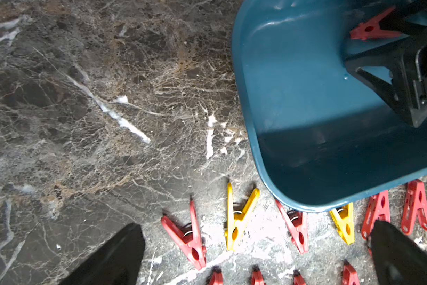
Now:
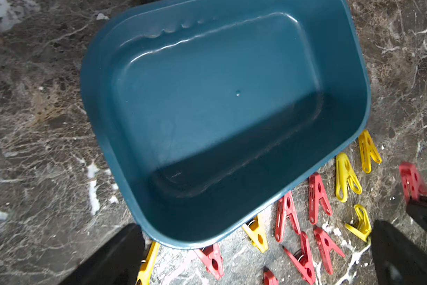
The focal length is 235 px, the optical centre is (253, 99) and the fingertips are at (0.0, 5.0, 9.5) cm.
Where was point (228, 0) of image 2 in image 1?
out of view
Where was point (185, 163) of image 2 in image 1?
[286, 134]
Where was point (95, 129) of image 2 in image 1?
[226, 83]
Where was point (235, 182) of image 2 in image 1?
[331, 164]
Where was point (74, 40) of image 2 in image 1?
[213, 5]
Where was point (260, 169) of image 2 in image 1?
[357, 159]
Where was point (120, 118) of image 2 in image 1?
[240, 79]
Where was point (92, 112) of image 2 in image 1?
[237, 63]
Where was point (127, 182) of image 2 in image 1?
[254, 132]
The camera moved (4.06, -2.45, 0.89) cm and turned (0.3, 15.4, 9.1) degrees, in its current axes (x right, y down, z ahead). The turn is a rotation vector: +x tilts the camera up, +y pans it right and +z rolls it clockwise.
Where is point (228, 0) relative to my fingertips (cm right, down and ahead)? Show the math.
In image 1: out of view, so can't triangulate
Depth by eye ~ 19.9 cm
Right of the camera ~ -2.1 cm
Down from the camera ~ -7.8 cm
From the fingertips = (right, down, depth) - fingertips = (-2.1, -7.8, 19.9) - (0.0, 5.0, 9.5) = (-2.1, -12.8, 10.4) cm
Between the fingers? no
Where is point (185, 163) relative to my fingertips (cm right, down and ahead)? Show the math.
In image 1: (286, 134)
Lens distortion: small
Corrected for the turn = (286, 134) rotated by (-0.3, -15.4, -9.1) degrees = (228, 134)
Disparity in x = 228 - 185 = 43 px
Pixels from centre = 228 - 253 = -25 px
Depth = (focal length * move right - pixels from centre * move ahead) / disparity = (235 * 4.06 - (-25) * 0.89) / 43 = (954.1 - (-22.25)) / 43 = 976.35 / 43 = 22.7 cm
Right of the camera ~ -6.6 cm
Down from the camera ~ 5.8 cm
From the fingertips = (right, down, depth) - fingertips = (-6.6, 5.8, 22.7) - (0.0, 5.0, 9.5) = (-6.6, 0.8, 13.2) cm
Between the fingers? no
